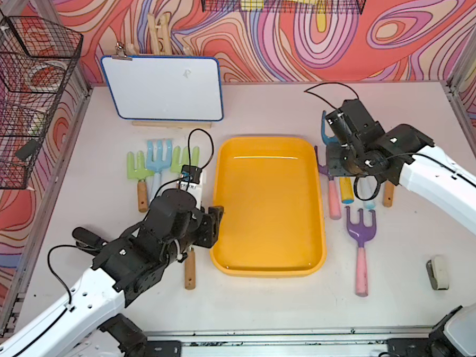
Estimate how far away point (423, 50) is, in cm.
117.5
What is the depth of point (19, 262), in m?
0.93
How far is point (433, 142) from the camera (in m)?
0.56
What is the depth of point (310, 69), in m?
1.23
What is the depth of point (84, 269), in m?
0.54
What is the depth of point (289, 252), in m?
0.88
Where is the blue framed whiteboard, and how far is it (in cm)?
(184, 89), 99.4 cm
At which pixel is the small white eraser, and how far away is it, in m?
(438, 275), 0.827 m
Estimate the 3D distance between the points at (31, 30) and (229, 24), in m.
0.51
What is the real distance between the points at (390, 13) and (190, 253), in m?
0.82
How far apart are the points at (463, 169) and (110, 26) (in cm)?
96.0
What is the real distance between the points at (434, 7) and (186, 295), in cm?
96.8
